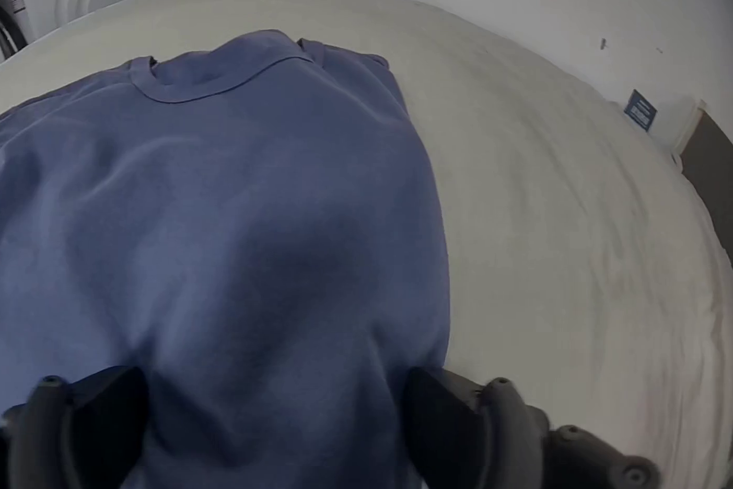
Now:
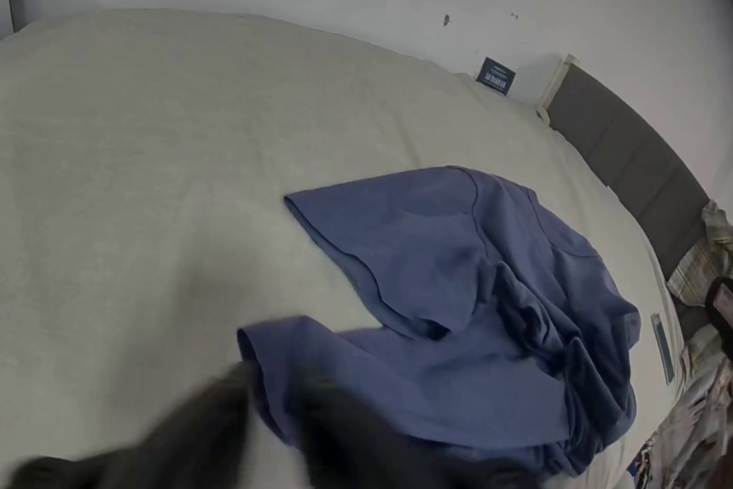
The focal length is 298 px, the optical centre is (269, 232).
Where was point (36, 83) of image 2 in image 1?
[247, 19]
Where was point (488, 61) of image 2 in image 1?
[635, 93]
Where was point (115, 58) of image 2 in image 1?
[334, 15]
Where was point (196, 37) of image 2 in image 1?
[403, 15]
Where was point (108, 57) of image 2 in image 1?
[325, 12]
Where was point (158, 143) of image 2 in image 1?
[459, 113]
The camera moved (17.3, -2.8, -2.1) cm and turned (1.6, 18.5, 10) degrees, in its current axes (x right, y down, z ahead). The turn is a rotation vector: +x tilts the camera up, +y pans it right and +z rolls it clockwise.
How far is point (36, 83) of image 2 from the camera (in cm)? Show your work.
Same point in image 1: (247, 19)
Lens distortion: too large to triangulate
Depth ≈ 32.5 cm
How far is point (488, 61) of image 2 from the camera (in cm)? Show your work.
Same point in image 1: (635, 93)
Lens distortion: too large to triangulate
Depth ≈ 82.2 cm
